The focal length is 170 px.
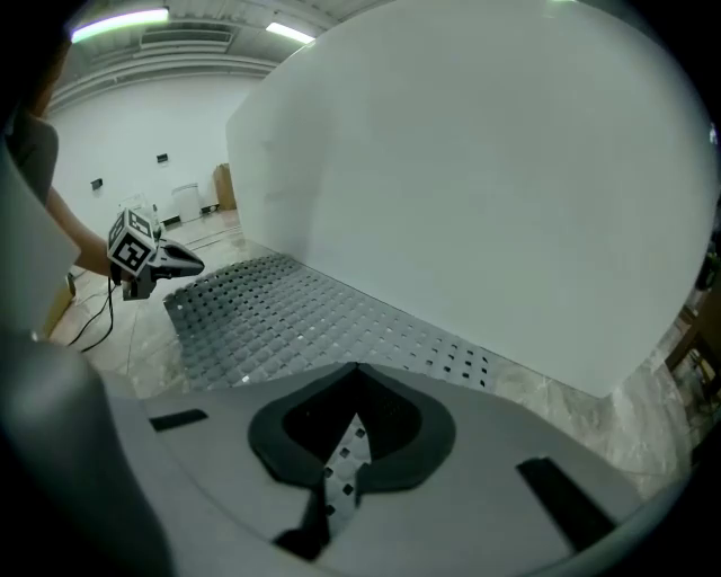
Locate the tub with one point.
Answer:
(483, 191)

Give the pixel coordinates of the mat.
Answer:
(282, 311)

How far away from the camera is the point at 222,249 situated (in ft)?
2.144

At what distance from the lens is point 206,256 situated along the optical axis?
0.597 metres

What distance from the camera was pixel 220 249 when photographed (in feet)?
2.159

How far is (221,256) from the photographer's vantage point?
59.0 centimetres
